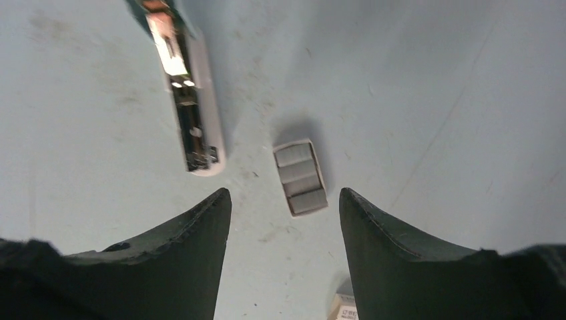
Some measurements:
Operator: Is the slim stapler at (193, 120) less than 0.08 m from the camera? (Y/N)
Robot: N
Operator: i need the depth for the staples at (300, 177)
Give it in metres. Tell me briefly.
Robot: Along the camera's viewing axis, the staples at (300, 177) is 0.225 m out.
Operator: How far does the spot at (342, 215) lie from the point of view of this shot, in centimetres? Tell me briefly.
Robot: Measured from the camera, the spot at (342, 215) is 14.3 cm away.
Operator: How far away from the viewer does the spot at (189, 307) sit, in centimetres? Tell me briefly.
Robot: From the lens, the spot at (189, 307) is about 8.7 cm away.
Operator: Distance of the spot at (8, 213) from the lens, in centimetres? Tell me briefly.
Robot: The camera is separated from the spot at (8, 213) by 21.8 cm.
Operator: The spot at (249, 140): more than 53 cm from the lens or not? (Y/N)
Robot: N
